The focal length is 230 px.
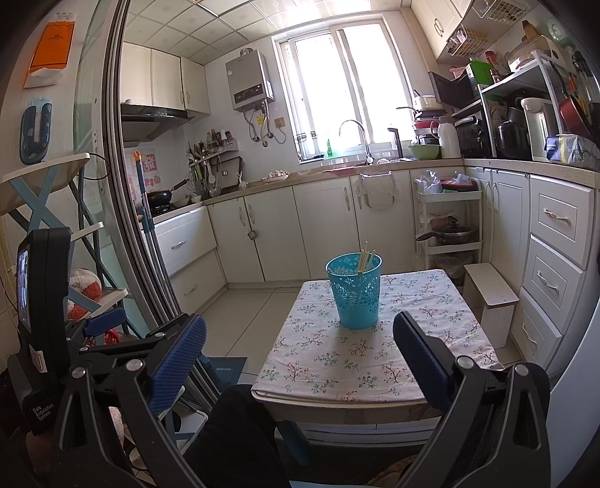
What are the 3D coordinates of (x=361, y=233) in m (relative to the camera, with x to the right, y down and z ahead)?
(0.381, -0.111, 1.400)

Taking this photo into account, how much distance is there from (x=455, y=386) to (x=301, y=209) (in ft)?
4.708

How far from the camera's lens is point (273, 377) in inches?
16.63

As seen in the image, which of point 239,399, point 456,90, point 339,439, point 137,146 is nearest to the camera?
point 239,399

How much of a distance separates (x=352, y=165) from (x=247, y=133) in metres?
0.994

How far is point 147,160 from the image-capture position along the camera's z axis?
5.349 ft

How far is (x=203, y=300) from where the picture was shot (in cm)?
157.8

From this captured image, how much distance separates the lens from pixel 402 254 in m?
1.368

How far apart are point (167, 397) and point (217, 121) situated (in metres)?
2.367

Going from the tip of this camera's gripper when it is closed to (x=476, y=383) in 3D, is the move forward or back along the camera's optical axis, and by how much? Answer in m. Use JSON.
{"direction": "back", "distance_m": 0.077}

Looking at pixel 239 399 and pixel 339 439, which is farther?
pixel 339 439

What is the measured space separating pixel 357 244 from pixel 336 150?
0.884 m

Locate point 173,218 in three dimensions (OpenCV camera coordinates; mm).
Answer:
(-810, -212, 1310)

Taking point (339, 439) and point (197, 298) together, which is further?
point (197, 298)

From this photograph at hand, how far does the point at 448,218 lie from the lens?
1.091 metres

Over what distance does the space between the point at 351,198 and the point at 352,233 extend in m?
0.220

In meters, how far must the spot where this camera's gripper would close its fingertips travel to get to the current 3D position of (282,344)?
0.440

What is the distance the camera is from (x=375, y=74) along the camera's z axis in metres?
1.462

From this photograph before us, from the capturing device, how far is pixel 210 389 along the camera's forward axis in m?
0.675

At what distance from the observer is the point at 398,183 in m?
1.222

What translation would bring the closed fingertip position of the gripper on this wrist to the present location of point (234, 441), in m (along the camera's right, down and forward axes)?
(-0.114, 0.291, 0.156)

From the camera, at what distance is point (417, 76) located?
1308 mm

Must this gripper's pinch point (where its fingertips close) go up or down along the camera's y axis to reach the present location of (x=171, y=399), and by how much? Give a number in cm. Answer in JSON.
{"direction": "down", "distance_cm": 2.3}

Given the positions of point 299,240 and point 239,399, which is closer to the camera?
point 239,399

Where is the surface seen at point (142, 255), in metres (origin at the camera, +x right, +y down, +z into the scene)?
(-0.431, 0.011, 0.524)

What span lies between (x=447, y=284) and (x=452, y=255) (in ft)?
2.226

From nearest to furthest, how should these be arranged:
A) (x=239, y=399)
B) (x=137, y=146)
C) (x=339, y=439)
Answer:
(x=239, y=399) → (x=339, y=439) → (x=137, y=146)
